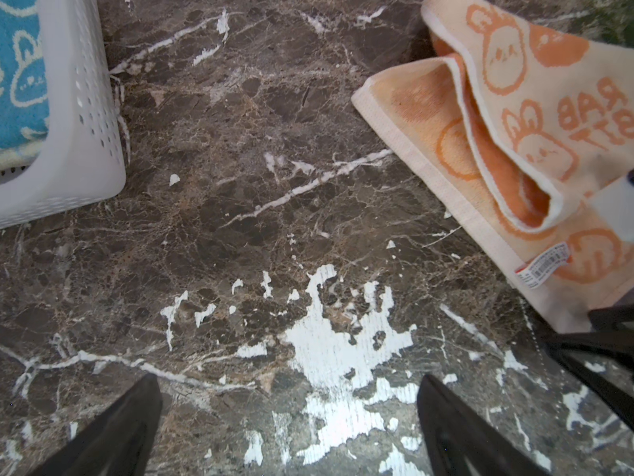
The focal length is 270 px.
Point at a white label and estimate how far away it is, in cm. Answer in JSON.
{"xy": [553, 258], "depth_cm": 20.6}
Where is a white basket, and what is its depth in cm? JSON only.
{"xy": [78, 98], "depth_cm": 13.4}
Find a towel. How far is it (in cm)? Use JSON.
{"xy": [522, 119], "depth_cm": 21.0}
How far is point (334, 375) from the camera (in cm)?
20.8
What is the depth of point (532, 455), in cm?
19.5
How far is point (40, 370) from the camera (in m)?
0.221
